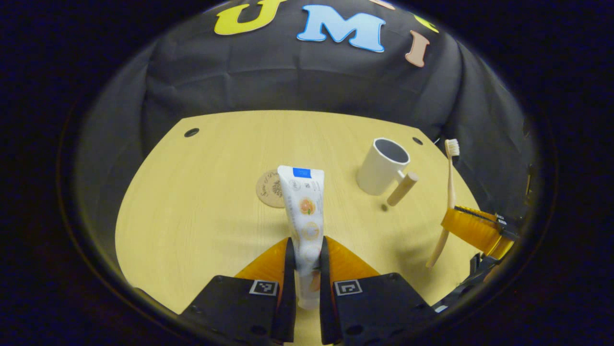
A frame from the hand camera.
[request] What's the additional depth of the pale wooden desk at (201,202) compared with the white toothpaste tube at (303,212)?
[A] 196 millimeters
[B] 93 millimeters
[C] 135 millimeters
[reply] [C]
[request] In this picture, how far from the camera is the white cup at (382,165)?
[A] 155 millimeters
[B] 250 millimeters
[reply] [B]
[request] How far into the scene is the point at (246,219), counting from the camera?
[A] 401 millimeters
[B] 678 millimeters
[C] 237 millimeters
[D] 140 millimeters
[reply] [C]
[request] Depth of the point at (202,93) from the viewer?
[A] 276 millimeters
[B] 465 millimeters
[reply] [B]
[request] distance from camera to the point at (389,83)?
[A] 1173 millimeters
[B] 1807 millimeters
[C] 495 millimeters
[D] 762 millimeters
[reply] [C]
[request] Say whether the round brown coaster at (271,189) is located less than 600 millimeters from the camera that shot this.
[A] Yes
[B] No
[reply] [A]
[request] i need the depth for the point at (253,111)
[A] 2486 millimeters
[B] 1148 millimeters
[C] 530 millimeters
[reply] [C]
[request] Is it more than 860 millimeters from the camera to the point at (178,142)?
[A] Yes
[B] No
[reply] [B]
